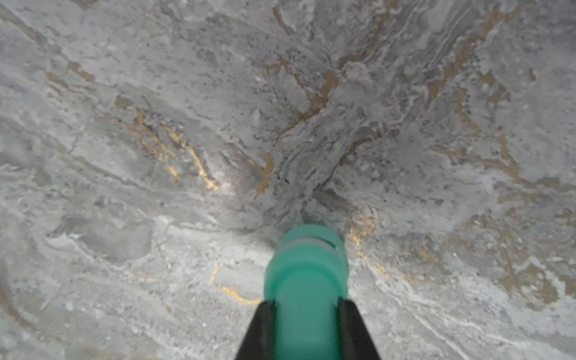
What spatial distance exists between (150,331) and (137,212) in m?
0.047

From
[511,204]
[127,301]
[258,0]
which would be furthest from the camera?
[127,301]

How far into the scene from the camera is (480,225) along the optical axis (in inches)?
4.61

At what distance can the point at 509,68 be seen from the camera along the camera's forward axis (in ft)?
0.316

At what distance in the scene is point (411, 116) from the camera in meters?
0.104

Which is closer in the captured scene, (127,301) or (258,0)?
(258,0)

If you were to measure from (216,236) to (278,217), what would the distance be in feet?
0.076

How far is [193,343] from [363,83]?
113 mm

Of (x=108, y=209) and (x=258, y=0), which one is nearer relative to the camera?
(x=258, y=0)

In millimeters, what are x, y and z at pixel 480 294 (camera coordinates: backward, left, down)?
(-128, -72, 39)

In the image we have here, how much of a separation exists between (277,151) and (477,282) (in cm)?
8.7

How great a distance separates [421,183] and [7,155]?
13.7 centimetres

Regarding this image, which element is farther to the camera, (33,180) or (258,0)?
(33,180)

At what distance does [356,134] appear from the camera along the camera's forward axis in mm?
107

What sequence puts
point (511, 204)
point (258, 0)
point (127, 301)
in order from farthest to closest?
1. point (127, 301)
2. point (511, 204)
3. point (258, 0)

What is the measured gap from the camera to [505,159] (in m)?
0.107

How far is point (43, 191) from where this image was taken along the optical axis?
12.0 centimetres

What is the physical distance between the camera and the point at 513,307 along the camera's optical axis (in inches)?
5.09

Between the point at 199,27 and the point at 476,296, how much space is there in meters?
0.132

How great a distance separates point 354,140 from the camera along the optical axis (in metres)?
0.108

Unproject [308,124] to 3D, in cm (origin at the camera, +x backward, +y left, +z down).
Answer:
(-10.6, -0.7, -1.7)

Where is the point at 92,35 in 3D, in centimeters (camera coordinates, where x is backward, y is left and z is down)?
(-10.0, 5.8, -4.1)

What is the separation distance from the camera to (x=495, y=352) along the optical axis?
0.138m
